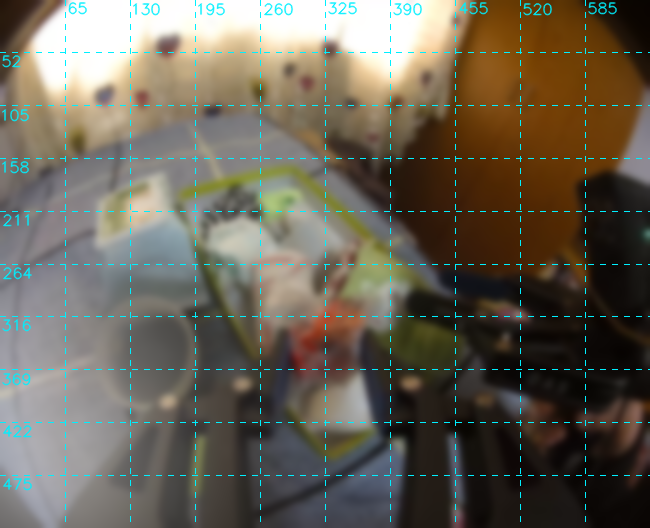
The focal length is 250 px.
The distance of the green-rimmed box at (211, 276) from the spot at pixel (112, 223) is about 0.096 metres.
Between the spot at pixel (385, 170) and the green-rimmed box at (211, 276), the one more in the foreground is the green-rimmed box at (211, 276).
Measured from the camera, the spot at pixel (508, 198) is 0.663 metres away.
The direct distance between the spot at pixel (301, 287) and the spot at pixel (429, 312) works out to 0.082 metres.
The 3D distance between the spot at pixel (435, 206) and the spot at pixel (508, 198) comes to 0.316 metres.
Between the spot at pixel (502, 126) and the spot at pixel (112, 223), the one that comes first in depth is the spot at pixel (112, 223).
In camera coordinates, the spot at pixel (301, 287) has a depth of 0.163 metres.
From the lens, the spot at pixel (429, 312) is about 0.135 metres away.
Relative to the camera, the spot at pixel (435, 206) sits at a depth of 0.918 metres.
